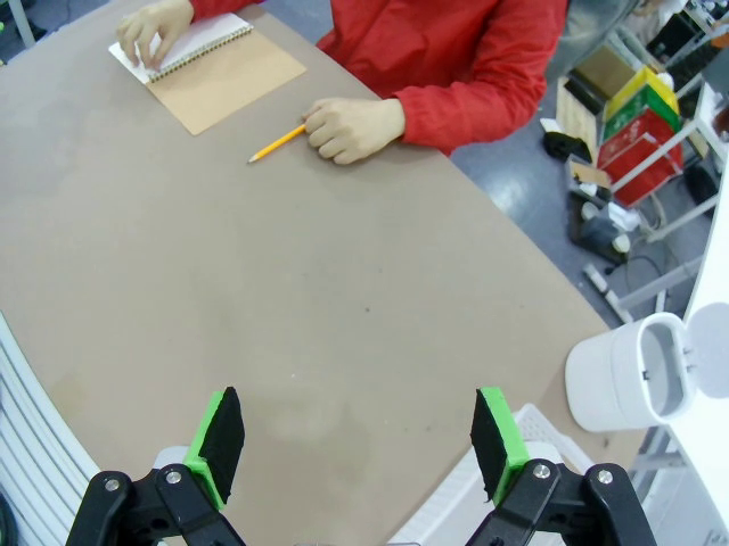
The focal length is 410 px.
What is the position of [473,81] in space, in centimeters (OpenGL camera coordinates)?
(16.7, 31.5, -57.6)

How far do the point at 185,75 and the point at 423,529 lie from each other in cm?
66.0

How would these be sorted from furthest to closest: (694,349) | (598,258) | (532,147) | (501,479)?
(532,147), (598,258), (694,349), (501,479)

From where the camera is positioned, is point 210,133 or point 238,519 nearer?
point 238,519

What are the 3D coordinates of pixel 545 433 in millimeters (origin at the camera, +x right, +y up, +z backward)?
(195, -164, -400)

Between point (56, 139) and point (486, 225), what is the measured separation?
62.7 centimetres

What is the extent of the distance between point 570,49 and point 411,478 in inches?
73.90

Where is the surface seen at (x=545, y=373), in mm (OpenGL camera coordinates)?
(234, -118, -498)

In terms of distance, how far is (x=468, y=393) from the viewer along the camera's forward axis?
465mm

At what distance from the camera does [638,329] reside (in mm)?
395

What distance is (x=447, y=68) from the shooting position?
629 millimetres

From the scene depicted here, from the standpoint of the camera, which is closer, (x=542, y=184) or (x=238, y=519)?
(x=238, y=519)

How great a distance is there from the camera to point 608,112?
7.096ft

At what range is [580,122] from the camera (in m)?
2.091

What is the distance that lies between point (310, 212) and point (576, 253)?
5.366 ft

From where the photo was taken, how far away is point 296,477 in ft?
1.285

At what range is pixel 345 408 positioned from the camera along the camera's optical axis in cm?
42.8

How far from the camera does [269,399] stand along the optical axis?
1.352 ft

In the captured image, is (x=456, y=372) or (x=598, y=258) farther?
(x=598, y=258)

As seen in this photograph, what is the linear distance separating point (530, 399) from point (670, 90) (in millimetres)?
2456

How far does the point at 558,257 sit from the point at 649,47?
2115 mm

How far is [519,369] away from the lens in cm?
49.2

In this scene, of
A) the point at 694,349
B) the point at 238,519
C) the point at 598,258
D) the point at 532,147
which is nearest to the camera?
the point at 238,519
